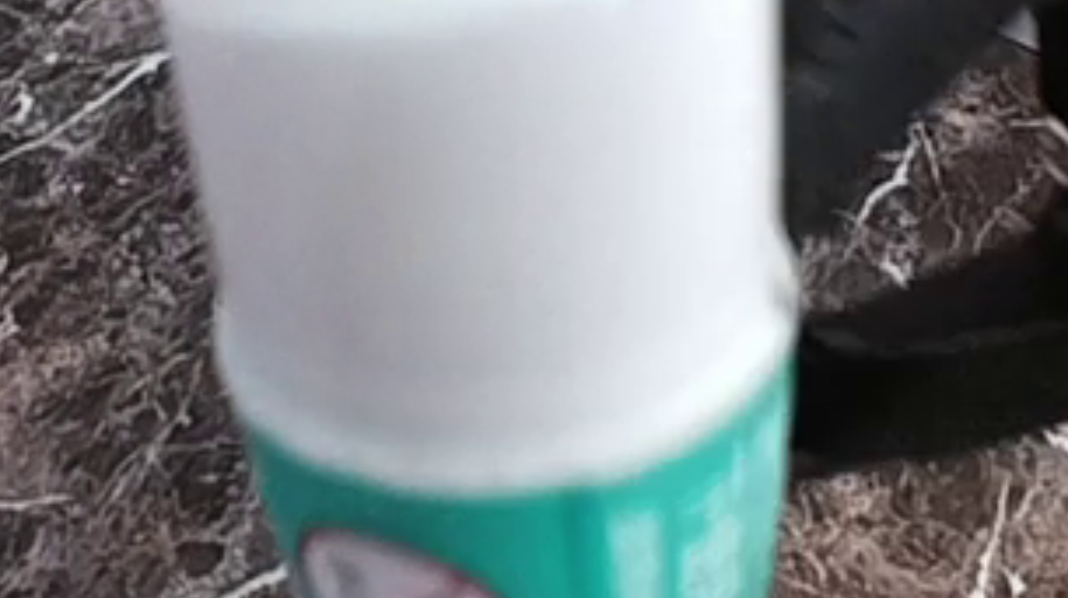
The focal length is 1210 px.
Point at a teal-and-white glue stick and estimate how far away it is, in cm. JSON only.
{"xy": [474, 29], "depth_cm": 3.4}
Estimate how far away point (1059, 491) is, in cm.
45.0
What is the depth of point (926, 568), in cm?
42.1
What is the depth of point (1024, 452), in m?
0.463
